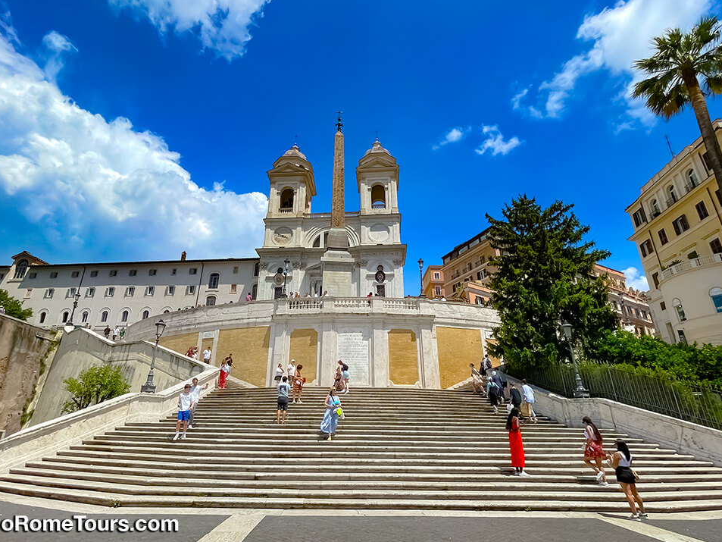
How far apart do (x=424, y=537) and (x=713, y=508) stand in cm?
650

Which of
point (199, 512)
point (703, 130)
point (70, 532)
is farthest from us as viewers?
point (703, 130)

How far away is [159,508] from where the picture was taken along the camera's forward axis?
23.4 feet

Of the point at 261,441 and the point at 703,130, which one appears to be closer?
the point at 261,441

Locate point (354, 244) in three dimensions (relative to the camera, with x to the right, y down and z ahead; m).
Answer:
(-0.85, -2.85, 41.16)

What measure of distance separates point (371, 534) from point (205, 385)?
12.4 metres

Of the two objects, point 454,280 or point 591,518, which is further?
point 454,280

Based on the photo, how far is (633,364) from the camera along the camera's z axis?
16.4 m

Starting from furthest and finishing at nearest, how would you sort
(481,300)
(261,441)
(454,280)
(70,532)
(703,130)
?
(454,280)
(481,300)
(703,130)
(261,441)
(70,532)

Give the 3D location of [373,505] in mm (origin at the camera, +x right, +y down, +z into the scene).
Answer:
(210, 4497, 7398)

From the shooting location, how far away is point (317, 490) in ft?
26.1

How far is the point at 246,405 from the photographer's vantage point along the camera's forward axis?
1451cm

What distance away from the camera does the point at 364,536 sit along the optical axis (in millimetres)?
5727

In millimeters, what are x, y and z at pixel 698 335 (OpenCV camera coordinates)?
(20721, 3967, 24733)

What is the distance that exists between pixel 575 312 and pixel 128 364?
21.5m

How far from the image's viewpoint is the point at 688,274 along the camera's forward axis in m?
25.9

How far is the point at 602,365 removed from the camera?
45.0 feet

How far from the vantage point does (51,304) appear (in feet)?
147

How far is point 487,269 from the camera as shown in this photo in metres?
54.9

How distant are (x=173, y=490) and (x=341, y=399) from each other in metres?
8.49

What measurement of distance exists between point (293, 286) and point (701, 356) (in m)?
30.4

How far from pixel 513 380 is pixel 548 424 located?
3.79 meters

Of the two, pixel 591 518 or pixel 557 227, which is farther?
pixel 557 227
